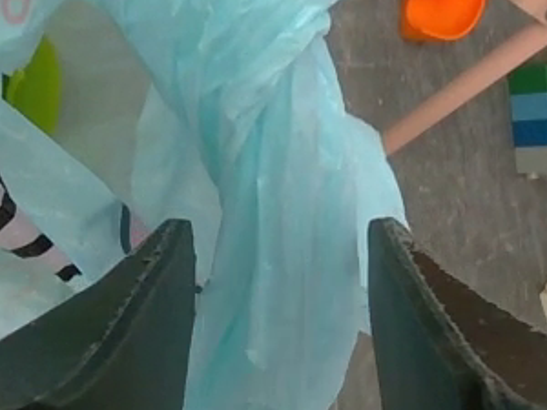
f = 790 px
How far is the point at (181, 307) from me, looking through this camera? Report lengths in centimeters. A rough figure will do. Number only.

12

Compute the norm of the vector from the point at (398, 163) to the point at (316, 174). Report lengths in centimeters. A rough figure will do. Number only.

36

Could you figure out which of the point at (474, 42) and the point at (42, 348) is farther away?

point at (474, 42)

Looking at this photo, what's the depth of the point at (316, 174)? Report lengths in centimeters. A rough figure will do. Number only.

14

